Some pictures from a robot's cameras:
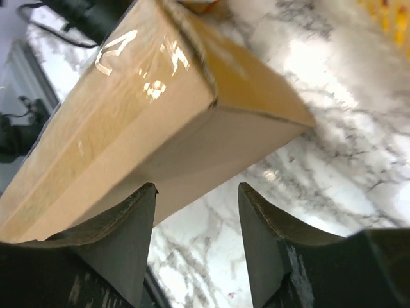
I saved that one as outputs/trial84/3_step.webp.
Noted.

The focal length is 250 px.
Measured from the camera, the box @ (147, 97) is 121 millimeters away.
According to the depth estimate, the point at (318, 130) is 244 millimeters from the camera.
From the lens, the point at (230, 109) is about 118 millimeters away.
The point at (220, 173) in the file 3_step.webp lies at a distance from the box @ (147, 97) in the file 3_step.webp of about 137 millimeters.
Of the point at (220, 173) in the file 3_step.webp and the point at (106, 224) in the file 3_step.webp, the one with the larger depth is the point at (220, 173) in the file 3_step.webp.
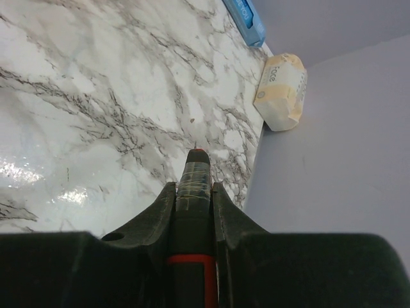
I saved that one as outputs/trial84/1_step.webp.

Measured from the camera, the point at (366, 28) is 484 millimeters away.
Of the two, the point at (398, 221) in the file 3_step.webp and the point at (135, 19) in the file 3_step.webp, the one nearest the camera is the point at (135, 19) in the file 3_step.webp.
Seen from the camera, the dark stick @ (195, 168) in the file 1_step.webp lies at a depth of 147 millimeters.
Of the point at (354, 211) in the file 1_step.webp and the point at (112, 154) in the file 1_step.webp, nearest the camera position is the point at (112, 154) in the file 1_step.webp.
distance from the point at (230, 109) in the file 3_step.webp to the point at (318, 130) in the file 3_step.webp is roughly 160 millimeters
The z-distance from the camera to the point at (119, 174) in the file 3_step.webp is 133 millimeters.
